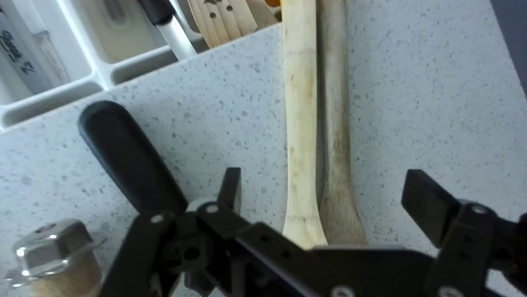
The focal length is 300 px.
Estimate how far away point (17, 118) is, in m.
0.274
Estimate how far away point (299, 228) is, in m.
0.216
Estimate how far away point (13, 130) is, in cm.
17.4
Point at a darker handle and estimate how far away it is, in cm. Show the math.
Location: (112, 134)
Edge pixels: (111, 177), (153, 147)
Size in the image = √((153 - 111)² + (177 - 147)²) = 52 px
Physical size ≈ 2.8 cm
Depth = focal length × physical size / size in the image = 300 × 2.8 / 52 = 16.2 cm
